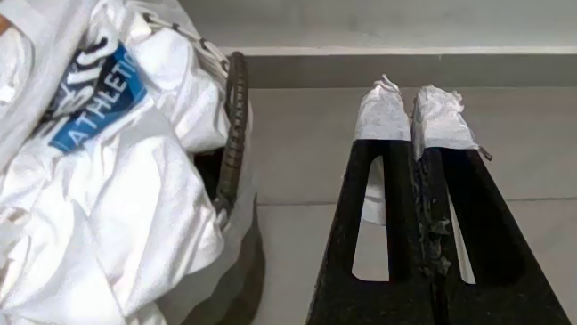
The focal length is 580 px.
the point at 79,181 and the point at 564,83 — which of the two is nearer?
the point at 79,181

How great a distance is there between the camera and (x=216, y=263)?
0.478m

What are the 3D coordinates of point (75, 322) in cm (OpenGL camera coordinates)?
(-14.3, -10.9, -41.5)

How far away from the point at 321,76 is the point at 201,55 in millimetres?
437

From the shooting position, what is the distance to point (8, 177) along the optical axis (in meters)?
0.494

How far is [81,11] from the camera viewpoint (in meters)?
0.590

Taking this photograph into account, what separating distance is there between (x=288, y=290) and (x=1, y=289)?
410 millimetres

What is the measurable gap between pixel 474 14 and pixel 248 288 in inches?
20.98

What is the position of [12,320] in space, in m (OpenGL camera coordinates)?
(-0.185, -0.106, -0.420)

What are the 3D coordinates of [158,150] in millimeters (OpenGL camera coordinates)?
(-98, 9, -454)

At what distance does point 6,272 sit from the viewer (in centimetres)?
44.8

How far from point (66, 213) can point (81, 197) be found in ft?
0.063

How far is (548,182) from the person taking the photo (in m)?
0.840

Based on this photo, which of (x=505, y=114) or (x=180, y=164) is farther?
(x=505, y=114)

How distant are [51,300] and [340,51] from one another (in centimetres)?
63.8

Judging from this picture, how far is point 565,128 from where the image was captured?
2.940 feet

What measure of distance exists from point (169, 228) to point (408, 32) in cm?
60.9

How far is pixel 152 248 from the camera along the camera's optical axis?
0.426 meters

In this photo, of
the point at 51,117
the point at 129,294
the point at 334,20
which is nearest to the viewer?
the point at 129,294

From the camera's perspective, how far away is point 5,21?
1.976 feet

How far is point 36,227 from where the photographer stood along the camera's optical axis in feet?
1.524

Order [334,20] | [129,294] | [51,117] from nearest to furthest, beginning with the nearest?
[129,294] → [51,117] → [334,20]

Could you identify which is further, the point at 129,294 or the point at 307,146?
the point at 307,146
